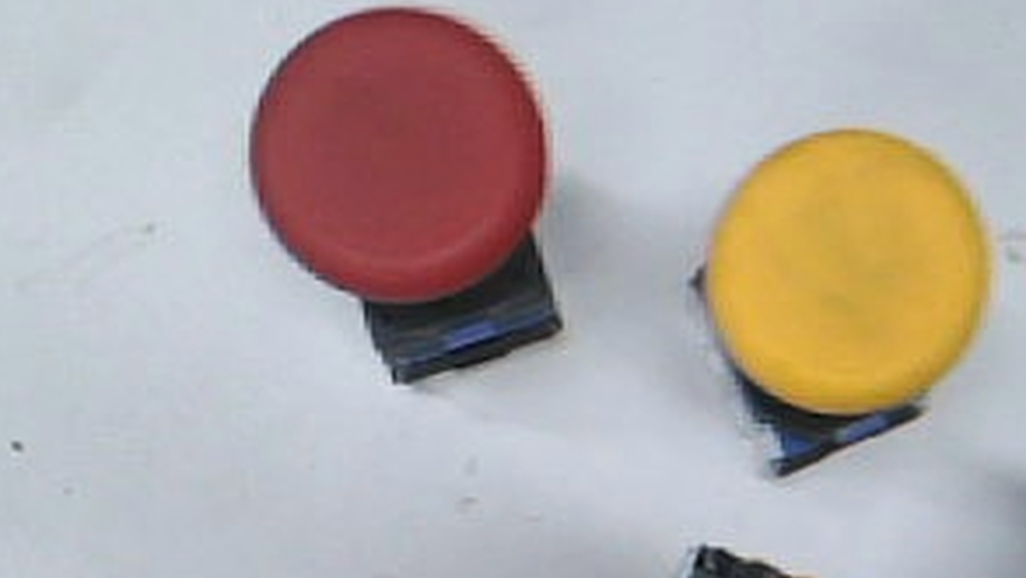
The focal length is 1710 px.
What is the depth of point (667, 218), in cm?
29.6
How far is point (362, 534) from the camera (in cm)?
28.9
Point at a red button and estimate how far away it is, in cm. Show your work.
Location: (400, 127)
Opposite edges: (253, 154), (544, 154)
Apparent size = 544 - 253 = 291 px
Physical size ~ 3.6 cm
Depth = focal length * physical size / apparent size = 1710 * 3.6 / 291 = 21.2 cm
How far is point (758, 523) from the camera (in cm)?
29.5
